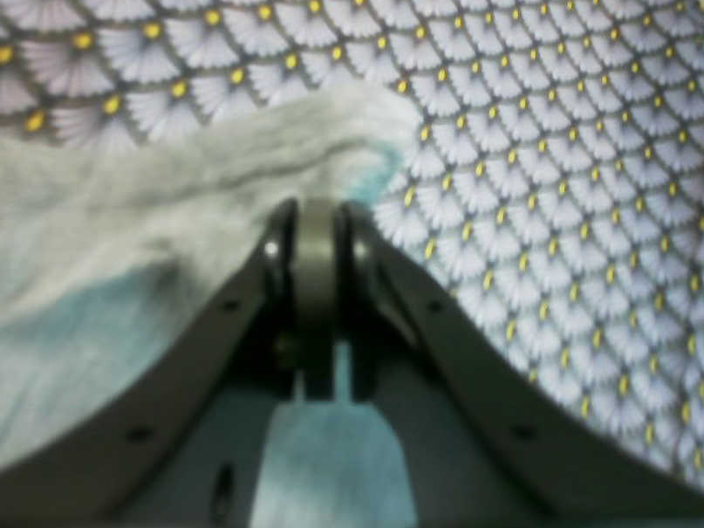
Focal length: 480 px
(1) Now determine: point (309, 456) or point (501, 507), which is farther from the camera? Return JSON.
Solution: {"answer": "point (309, 456)"}
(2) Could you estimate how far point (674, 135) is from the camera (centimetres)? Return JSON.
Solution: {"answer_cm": 32.3}
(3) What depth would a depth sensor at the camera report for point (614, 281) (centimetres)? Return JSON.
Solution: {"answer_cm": 27.7}
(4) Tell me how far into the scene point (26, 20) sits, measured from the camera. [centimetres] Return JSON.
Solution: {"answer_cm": 17.4}
